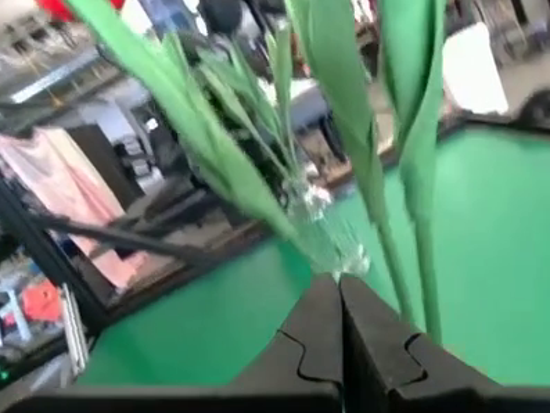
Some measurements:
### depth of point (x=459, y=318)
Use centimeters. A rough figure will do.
35 centimeters

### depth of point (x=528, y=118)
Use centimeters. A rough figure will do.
60 centimeters

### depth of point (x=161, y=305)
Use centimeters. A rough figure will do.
72 centimeters

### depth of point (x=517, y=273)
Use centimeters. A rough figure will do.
36 centimeters

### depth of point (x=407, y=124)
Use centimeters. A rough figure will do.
12 centimeters

